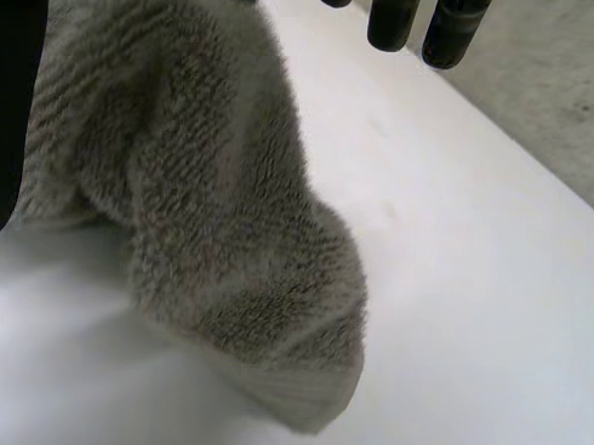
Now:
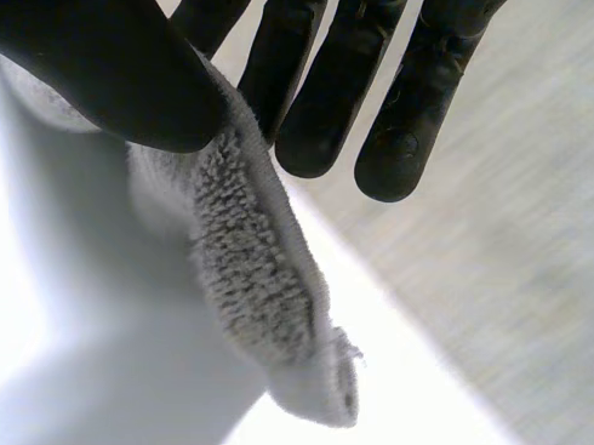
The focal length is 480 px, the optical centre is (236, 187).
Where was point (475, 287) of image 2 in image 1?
out of view
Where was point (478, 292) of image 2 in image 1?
out of view
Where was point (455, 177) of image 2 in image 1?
out of view
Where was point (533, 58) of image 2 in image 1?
out of view
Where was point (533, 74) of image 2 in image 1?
out of view
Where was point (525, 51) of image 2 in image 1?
out of view
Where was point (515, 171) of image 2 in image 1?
out of view
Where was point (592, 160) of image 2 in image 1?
out of view
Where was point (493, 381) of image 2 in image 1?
out of view
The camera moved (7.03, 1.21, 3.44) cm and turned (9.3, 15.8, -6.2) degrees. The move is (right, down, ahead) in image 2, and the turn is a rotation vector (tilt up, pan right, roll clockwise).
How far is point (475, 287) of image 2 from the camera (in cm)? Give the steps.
Match in image 1: out of view, so can't triangulate
Depth ≈ 54.6 cm
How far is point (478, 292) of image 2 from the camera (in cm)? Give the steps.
Match in image 1: out of view, so can't triangulate
Depth ≈ 54.6 cm
